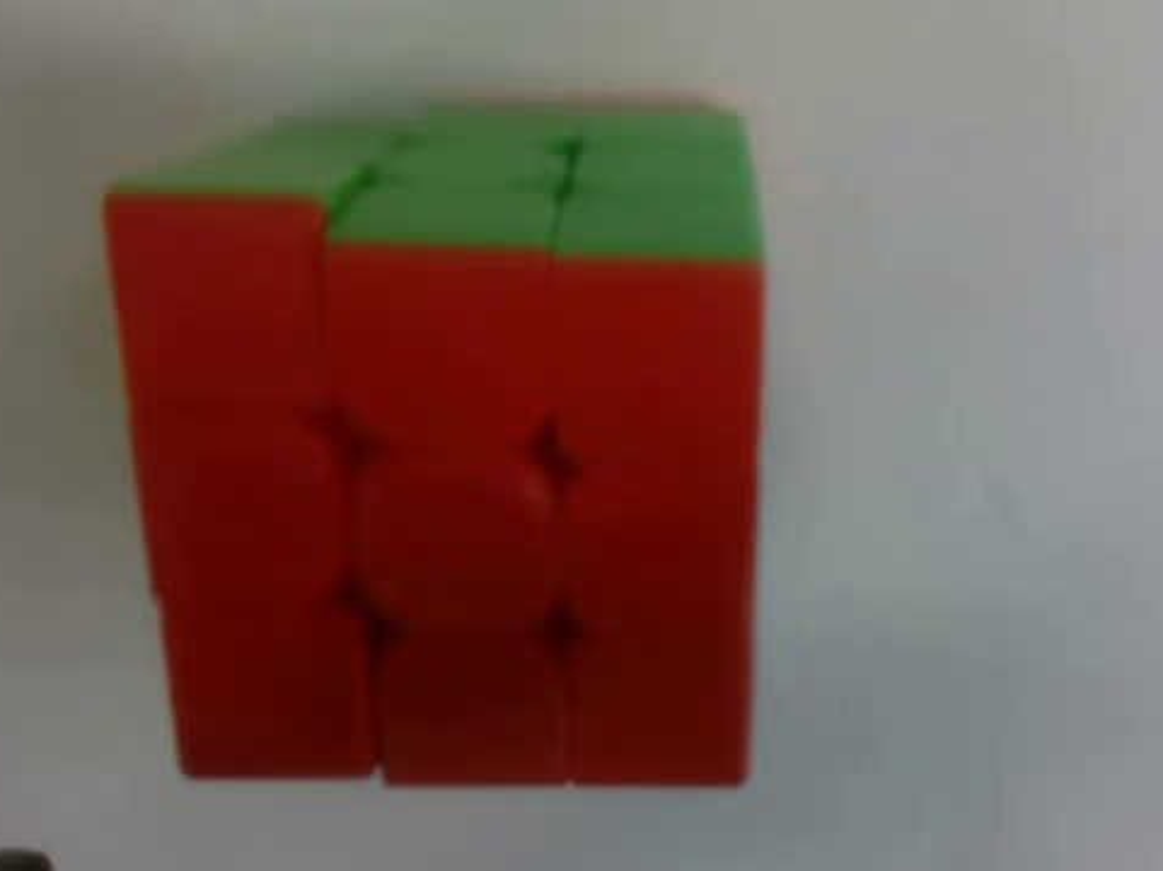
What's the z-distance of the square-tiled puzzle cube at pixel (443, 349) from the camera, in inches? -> approximately 5.0 in
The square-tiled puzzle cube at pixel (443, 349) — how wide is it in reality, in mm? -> approximately 54 mm
